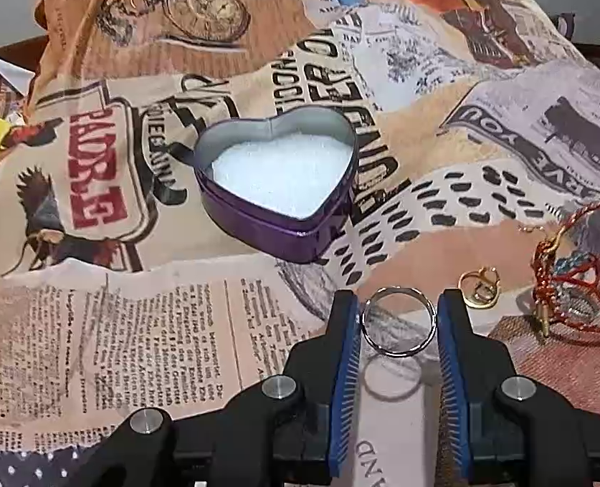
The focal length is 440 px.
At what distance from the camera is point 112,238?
0.26m

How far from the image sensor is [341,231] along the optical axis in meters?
0.25

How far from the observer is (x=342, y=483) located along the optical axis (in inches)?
5.00

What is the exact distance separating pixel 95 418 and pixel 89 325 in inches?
1.97

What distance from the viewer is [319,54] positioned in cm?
37.4

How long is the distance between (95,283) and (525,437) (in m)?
0.22

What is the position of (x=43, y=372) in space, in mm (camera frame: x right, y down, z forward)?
(-133, 67, 190)

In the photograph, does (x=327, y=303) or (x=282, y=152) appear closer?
(x=327, y=303)

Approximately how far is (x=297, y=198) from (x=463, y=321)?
0.15m

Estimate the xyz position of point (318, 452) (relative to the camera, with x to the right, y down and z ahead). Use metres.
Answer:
(0.002, 0.038, 0.073)

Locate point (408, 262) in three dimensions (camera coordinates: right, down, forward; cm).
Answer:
(4.8, 0.9, 19.2)

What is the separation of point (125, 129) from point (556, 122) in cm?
32.7

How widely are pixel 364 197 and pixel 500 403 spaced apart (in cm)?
20.3

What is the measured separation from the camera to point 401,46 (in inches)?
15.77

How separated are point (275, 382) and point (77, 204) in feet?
0.74

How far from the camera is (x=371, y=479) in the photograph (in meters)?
0.12

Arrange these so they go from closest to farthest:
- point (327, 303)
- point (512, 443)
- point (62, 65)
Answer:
1. point (512, 443)
2. point (327, 303)
3. point (62, 65)

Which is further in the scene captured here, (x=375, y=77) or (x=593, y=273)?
(x=375, y=77)

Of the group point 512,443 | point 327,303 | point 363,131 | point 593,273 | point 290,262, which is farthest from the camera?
point 363,131

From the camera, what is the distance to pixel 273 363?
0.20 meters

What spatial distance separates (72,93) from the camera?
1.426 ft

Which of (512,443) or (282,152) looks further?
(282,152)

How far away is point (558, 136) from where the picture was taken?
27.3 cm
